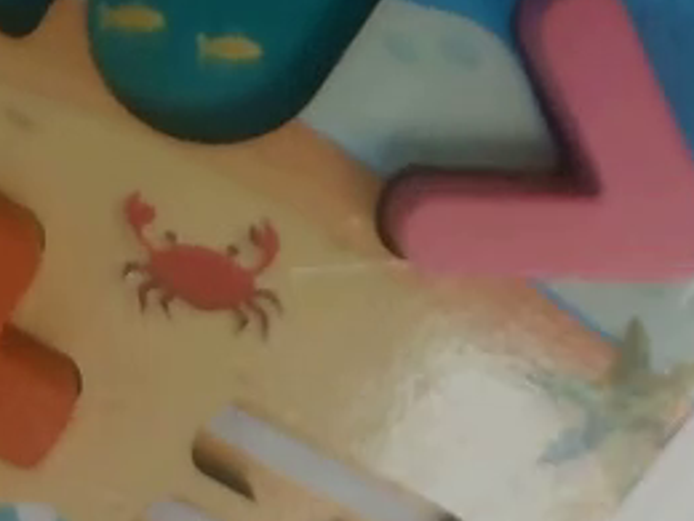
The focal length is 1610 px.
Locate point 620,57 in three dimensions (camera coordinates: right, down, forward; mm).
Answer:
(28, -21, 172)

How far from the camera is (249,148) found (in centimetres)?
17.2

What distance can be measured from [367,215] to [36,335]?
0.038 meters

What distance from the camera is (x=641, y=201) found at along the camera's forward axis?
6.90 inches

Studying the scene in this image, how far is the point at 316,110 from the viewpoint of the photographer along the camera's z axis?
0.172 m

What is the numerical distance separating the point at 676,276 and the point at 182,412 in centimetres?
5.6

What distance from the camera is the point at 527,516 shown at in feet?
0.631

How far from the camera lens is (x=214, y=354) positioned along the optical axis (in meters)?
0.178

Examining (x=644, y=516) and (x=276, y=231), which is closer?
(x=276, y=231)

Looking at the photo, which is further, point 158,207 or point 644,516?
point 644,516

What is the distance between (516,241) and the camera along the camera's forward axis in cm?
17.4

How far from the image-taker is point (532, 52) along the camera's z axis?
0.563 feet

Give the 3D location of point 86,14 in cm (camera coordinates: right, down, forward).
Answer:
(-2.7, -2.5, 16.5)

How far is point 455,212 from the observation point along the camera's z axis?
6.78 inches

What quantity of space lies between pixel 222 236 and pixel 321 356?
0.018 m

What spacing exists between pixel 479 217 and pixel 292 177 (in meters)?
0.020

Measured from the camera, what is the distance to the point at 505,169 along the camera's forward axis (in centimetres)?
17.7

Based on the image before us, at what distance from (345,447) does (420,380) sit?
1.2 centimetres

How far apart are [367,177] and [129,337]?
3.1 cm

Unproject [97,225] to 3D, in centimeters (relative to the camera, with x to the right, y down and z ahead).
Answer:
(-2.7, -0.4, 17.1)
